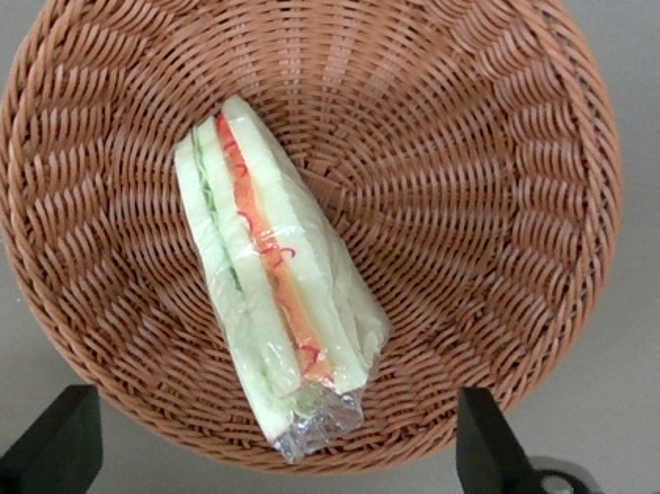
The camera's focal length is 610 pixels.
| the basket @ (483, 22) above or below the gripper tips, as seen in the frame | above |
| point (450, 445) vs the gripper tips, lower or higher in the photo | lower |
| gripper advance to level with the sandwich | 8.9 cm |
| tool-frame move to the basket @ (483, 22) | right: 8.3 cm, up: 11.3 cm, forward: 12.9 cm |
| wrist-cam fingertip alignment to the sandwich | left: 0.9 cm, up: 0.7 cm |
